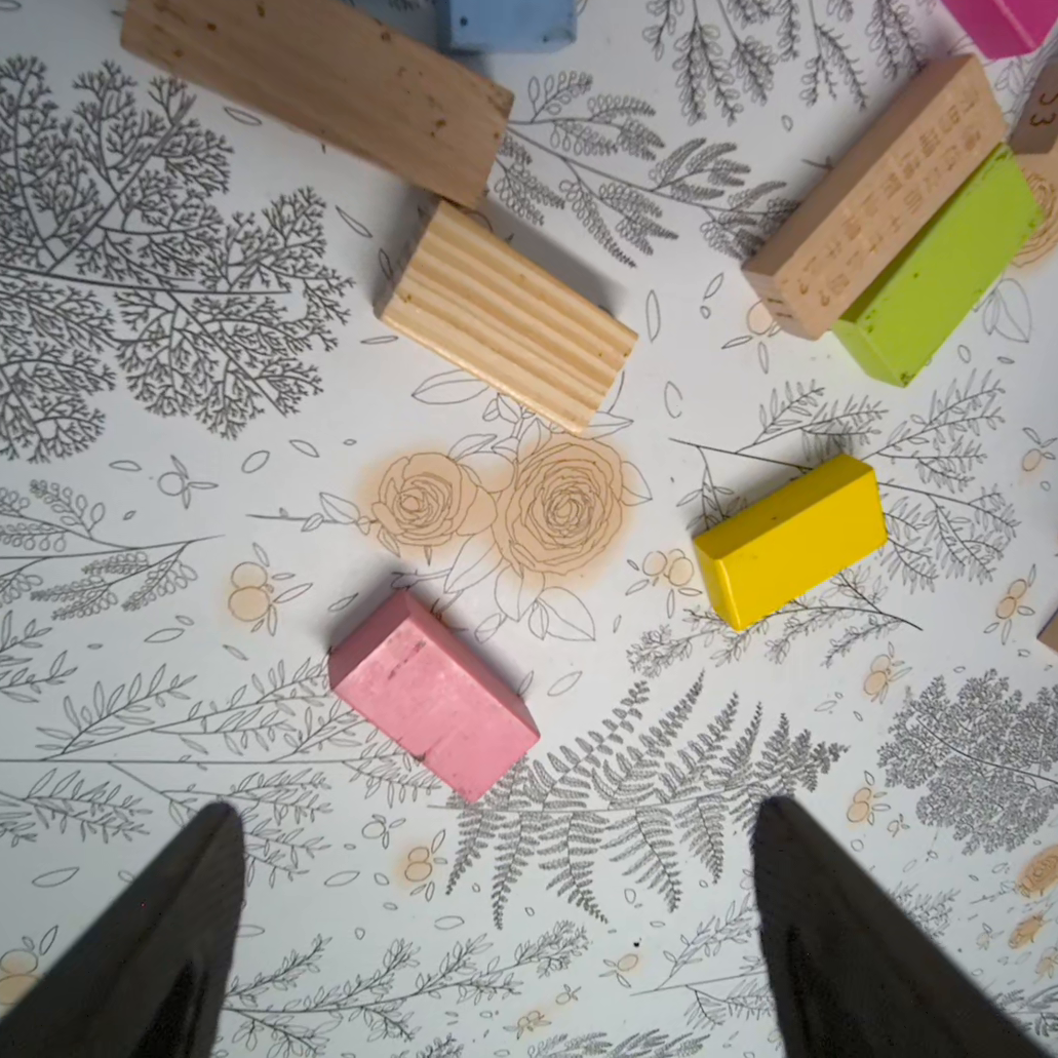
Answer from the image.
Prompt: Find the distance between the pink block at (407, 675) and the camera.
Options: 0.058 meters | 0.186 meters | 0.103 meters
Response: 0.186 meters

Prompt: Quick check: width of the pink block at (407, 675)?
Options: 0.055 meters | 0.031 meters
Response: 0.031 meters

